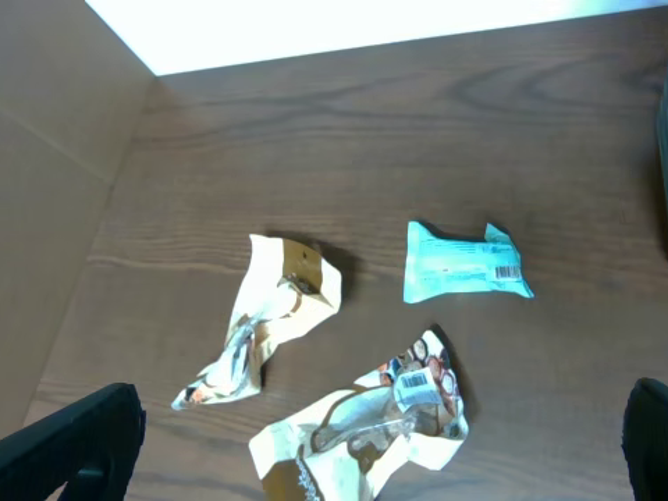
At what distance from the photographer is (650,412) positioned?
78 mm

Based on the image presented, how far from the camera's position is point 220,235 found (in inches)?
23.97

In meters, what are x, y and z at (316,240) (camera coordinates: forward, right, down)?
(0.552, -0.020, -0.013)

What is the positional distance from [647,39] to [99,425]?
0.64m

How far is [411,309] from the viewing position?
475 mm

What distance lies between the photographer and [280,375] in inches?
19.73

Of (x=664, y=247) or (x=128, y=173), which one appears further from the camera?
(x=128, y=173)

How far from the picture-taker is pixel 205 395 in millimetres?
472

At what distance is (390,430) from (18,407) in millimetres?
499

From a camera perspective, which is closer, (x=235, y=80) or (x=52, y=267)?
(x=52, y=267)

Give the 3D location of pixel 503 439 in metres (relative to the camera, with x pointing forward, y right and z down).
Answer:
(0.398, 0.153, 0.170)

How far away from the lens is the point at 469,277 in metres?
0.44

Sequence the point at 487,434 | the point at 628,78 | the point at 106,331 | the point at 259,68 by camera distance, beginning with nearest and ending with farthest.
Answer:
the point at 487,434, the point at 628,78, the point at 106,331, the point at 259,68

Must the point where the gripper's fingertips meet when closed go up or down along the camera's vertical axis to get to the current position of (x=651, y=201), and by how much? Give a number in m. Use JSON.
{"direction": "up", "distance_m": 0.083}

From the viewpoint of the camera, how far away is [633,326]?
0.39 m

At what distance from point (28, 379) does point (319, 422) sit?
419mm

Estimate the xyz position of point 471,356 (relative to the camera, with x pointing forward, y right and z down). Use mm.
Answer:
(436, 134, 104)

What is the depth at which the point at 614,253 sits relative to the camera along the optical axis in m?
0.42

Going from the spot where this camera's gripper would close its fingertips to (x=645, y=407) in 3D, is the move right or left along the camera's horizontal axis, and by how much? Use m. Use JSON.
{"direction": "right", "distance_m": 0.053}

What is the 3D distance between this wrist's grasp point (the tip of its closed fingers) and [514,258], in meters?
0.37

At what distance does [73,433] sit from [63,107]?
70.7cm

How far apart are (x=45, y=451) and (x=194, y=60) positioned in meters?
0.79

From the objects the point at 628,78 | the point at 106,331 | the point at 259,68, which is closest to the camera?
the point at 628,78

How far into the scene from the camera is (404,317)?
1.557 ft

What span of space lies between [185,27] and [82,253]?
1.226 ft

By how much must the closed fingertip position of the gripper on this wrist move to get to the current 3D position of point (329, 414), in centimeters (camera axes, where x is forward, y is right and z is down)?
(36.1, -0.8, 13.1)

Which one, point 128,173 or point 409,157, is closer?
point 409,157
